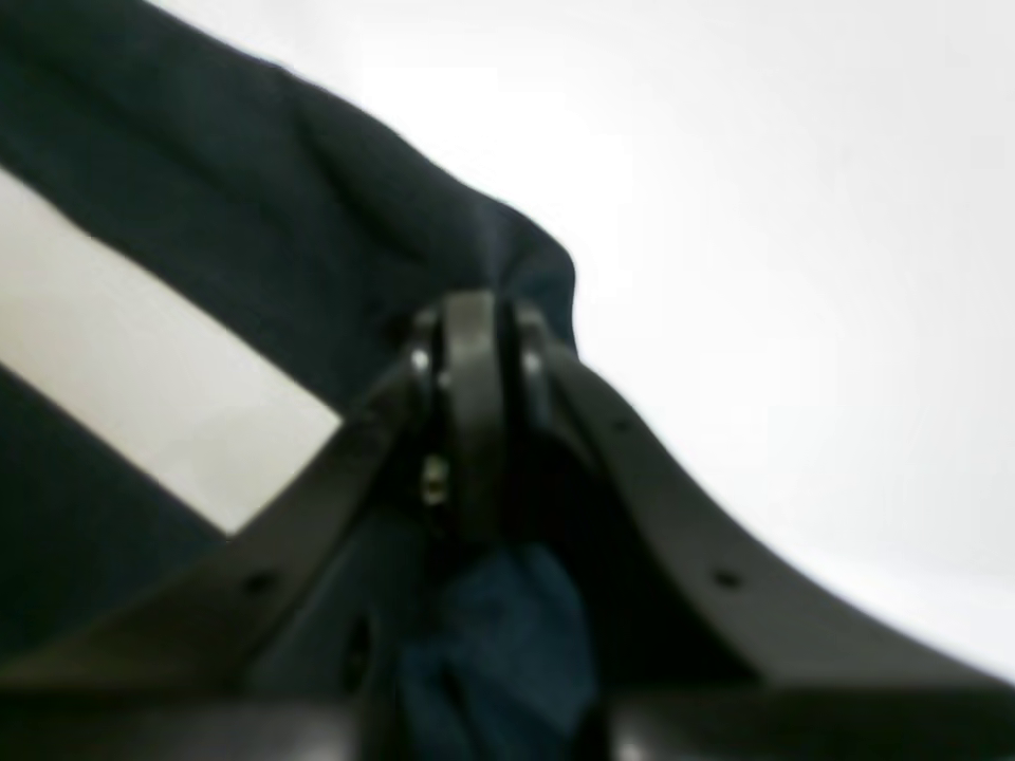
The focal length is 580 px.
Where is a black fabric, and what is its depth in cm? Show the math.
Pixel: (236, 178)
Edges: (149, 269), (280, 68)
Apparent span = √((280 − 149)² + (269 − 68)²) = 240 px
Physical span ≈ 7.3 cm
Distance = focal length × physical span / apparent span = 580 × 7.3 / 240 = 17.6 cm
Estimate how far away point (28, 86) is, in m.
0.17
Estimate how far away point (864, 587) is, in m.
0.19
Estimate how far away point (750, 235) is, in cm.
20.8
